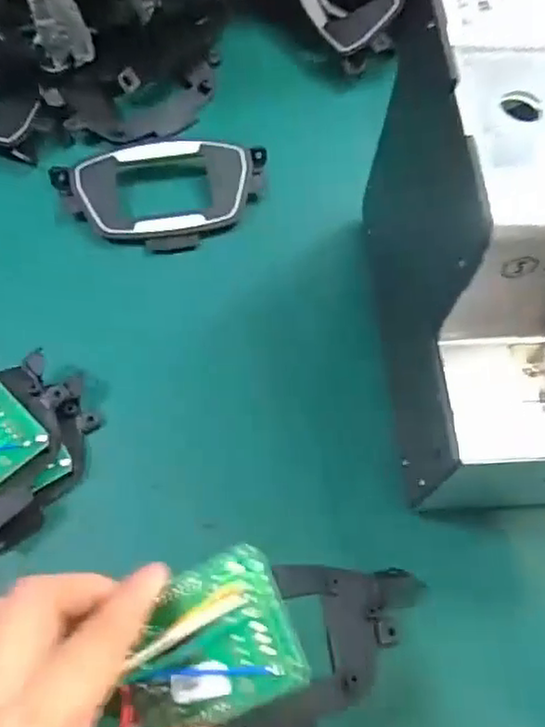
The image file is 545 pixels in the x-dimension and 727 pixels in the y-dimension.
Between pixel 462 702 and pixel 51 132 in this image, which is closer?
pixel 462 702

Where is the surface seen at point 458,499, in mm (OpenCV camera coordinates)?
(86, 63, 300)

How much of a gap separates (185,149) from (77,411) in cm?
17.5

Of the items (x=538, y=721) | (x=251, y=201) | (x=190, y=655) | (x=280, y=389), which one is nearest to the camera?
(x=190, y=655)

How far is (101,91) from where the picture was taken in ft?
1.333

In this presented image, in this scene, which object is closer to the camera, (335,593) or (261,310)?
(335,593)

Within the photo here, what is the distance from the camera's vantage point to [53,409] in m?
0.311

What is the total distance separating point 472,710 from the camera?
28.8 centimetres

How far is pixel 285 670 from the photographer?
21.3 centimetres

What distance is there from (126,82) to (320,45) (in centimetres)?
13.1

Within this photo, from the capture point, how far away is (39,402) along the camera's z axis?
310mm

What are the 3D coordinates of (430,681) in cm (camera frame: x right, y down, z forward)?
(7.2, 14.5, 29.2)

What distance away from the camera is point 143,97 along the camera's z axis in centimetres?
42.0

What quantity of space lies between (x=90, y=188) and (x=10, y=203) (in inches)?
1.87

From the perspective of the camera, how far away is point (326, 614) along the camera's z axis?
0.287m

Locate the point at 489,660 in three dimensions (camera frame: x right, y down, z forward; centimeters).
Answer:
(10.0, 13.7, 29.7)

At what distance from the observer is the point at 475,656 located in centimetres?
29.7

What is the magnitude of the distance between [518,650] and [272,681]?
14.4 centimetres

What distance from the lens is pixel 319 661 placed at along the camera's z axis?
0.277m

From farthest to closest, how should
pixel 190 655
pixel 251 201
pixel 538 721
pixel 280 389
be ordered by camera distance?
pixel 251 201 → pixel 280 389 → pixel 538 721 → pixel 190 655

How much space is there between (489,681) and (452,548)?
0.061 metres

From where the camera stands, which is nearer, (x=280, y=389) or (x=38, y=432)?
(x=38, y=432)

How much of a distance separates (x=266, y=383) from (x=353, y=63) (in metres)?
0.226
